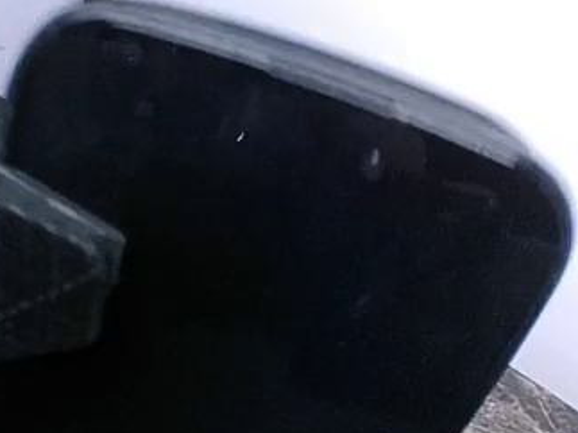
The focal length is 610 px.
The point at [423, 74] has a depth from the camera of 650 millimeters.
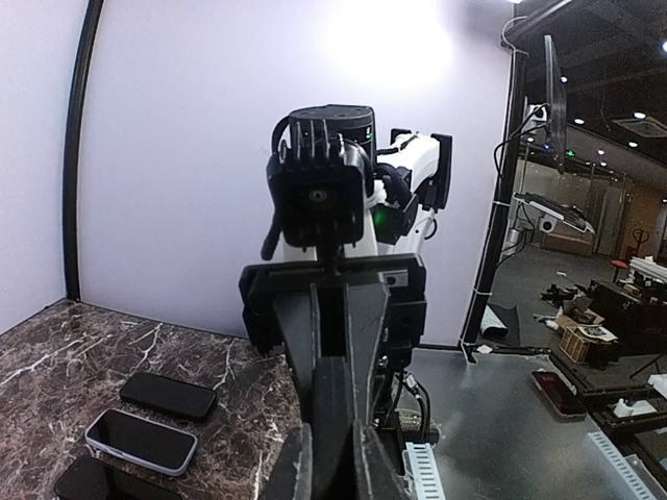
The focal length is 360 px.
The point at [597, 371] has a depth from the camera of 2186 millimeters.
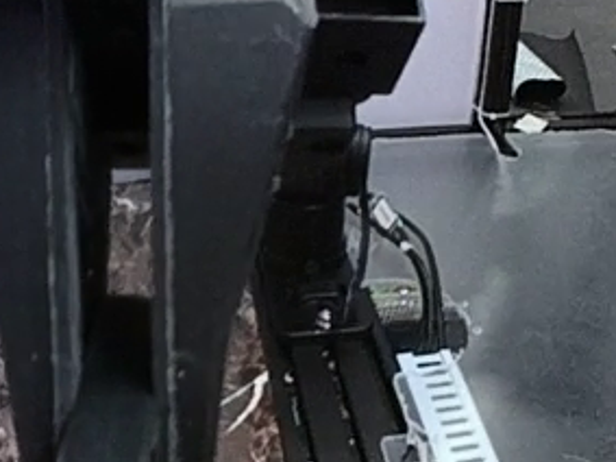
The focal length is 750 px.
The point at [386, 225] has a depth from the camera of 608 millimeters.
